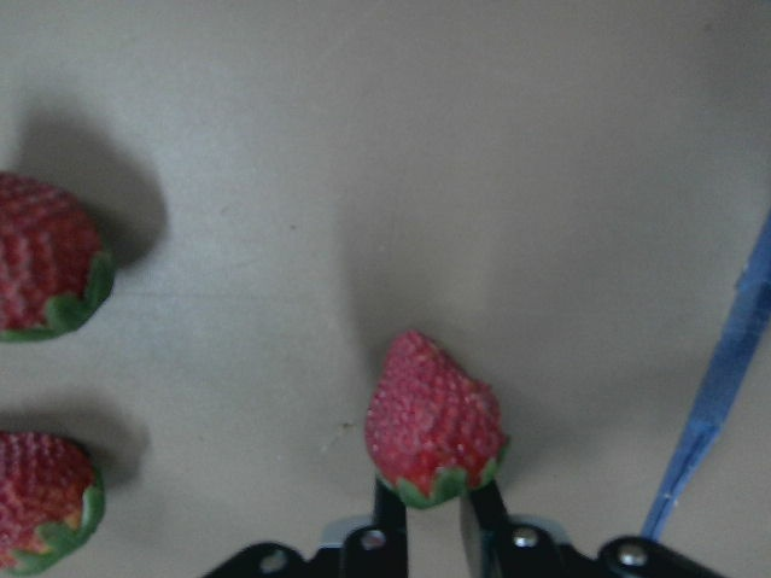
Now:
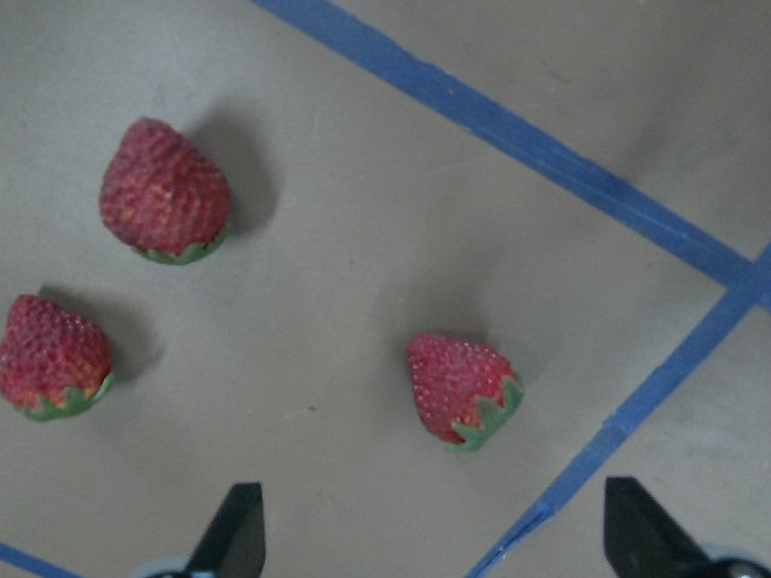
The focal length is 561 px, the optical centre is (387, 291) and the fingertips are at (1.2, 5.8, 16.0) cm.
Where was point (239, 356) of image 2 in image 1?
[231, 401]
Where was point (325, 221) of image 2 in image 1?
[230, 194]
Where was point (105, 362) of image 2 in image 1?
[78, 475]
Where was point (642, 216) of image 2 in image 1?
out of view
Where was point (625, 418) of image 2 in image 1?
[765, 267]
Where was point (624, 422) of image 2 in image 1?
[766, 274]
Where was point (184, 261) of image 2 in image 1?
[63, 326]
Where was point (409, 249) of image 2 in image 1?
[354, 174]
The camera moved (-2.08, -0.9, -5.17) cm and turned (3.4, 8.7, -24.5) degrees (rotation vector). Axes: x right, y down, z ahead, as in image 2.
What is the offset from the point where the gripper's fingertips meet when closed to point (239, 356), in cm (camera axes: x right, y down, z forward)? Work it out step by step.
Same point in image 1: (231, 401)
Lens distortion: small
Without the rotation = (231, 401) rotated by (-3.4, -8.7, 24.5) degrees = (93, 344)
Parallax in x = 93 - 239 = -146 px
Pixels from centre = 93 - 387 = -294 px
Depth = (focal length · move right - pixels from centre · move ahead) / parallax = (561 · (-2.08) - (-294) · (-5.17)) / (-146) = (-1166.88 - 1519.98) / (-146) = -2686.86 / (-146) = 18.4 cm
Right of the camera = (x - centre x) · depth / focal length = (239 - 387) · 18.4 / 561 = -4.9 cm
Down from the camera = (y - centre y) · depth / focal length = (356 - 291) · 18.4 / 561 = 2.1 cm
Offset = (right, down, depth) - fingertips = (-4.9, 2.1, 18.4) - (1.2, 5.8, 16.0) = (-6.1, -3.7, 2.4) cm
Would the fingertips close on that exact spot? no
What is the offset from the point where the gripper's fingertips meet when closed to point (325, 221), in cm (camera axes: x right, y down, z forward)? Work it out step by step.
Same point in image 1: (230, 194)
Lens distortion: small
Without the rotation = (230, 194) rotated by (-3.4, -8.7, 24.5) degrees = (189, 147)
Parallax in x = 189 - 325 = -136 px
Pixels from centre = 189 - 387 = -198 px
Depth = (focal length · move right - pixels from centre · move ahead) / parallax = (561 · (-2.08) - (-198) · (-5.17)) / (-136) = (-1166.88 - 1023.66) / (-136) = -2190.54 / (-136) = 16.1 cm
Right of the camera = (x - centre x) · depth / focal length = (325 - 387) · 16.1 / 561 = -1.8 cm
Down from the camera = (y - centre y) · depth / focal length = (221 - 291) · 16.1 / 561 = -2.0 cm
Offset = (right, down, depth) - fingertips = (-1.8, -2.0, 16.1) - (1.2, 5.8, 16.0) = (-3.0, -7.8, 0.1) cm
Would the fingertips close on that exact spot? no
